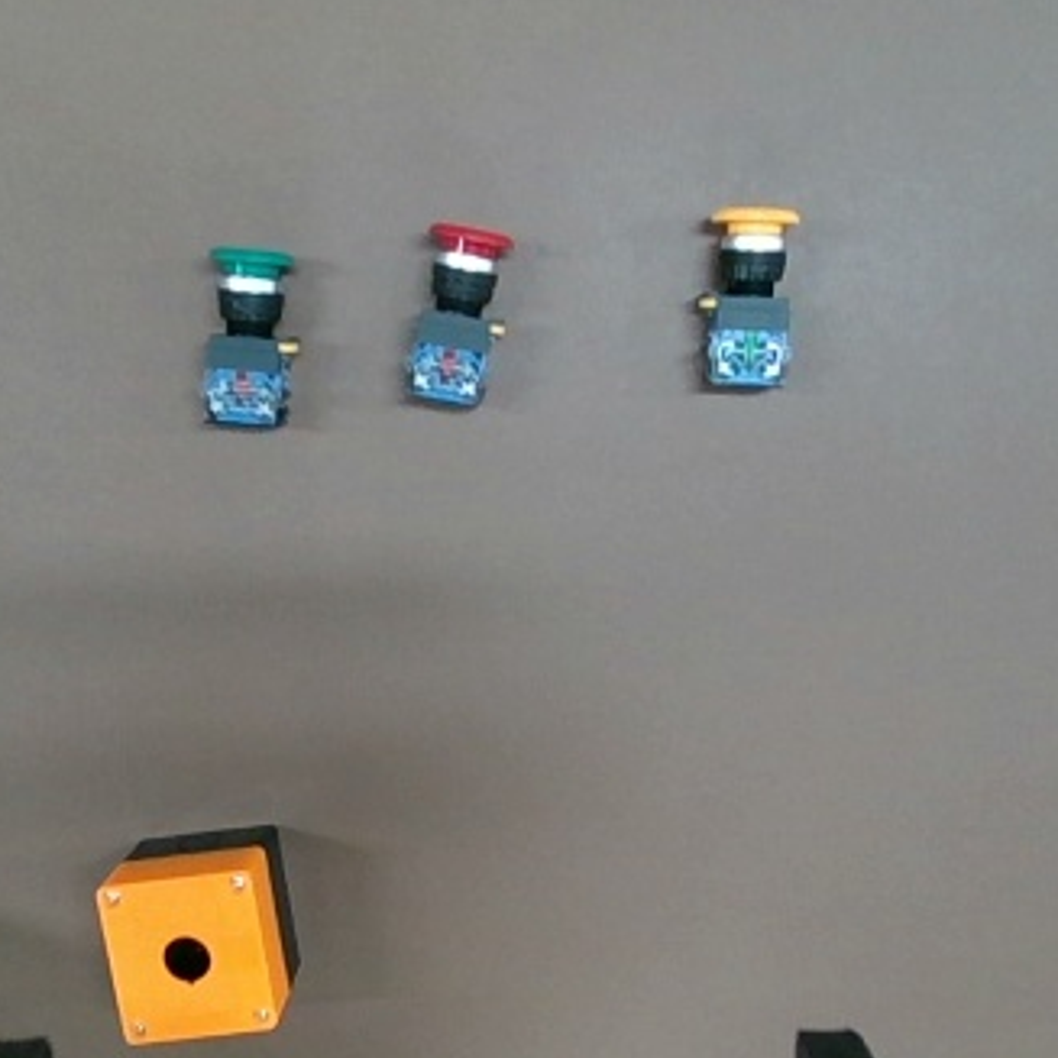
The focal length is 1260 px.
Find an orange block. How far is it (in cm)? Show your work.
Position in the image: (195, 917)
Opposite edges: (185, 835), (211, 1034)
Apparent span = √((211 − 185)² + (1034 − 835)²) = 201 px
Physical span ≈ 9.5 cm
Depth = focal length × physical span ÷ apparent span = 1260 × 9.5 ÷ 201 = 59.6 cm
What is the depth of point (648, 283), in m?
0.578
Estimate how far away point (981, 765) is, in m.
0.614
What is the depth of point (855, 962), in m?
0.632
